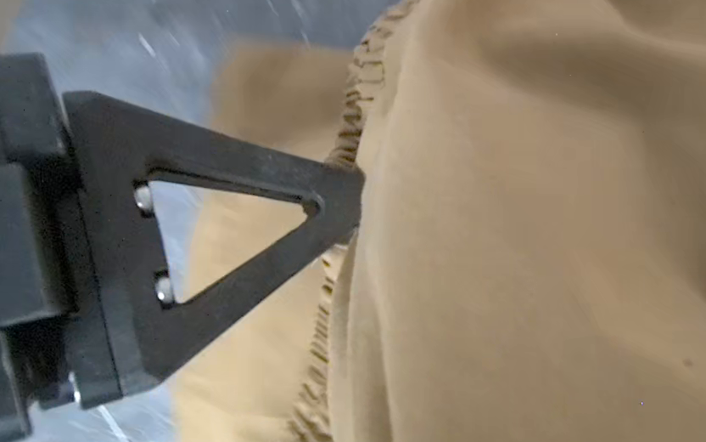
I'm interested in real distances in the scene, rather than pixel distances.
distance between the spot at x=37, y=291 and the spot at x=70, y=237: 2.0 centimeters
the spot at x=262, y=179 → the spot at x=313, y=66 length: 12.4 centimeters
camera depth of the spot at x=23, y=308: 12.0 centimeters
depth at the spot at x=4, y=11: 16.4 centimeters
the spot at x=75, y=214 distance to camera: 14.0 centimeters
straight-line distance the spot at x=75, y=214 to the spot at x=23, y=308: 2.6 centimeters
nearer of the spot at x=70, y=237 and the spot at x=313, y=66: the spot at x=70, y=237
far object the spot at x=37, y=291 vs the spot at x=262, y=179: the spot at x=262, y=179
